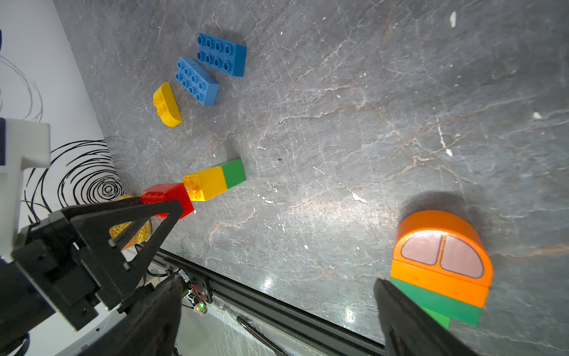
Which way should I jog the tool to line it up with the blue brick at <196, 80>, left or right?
Left.
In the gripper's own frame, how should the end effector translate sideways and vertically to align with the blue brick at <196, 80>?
Left 11.4 centimeters and up 7.7 centimeters.
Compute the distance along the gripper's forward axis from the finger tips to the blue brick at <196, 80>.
23.3 centimeters.
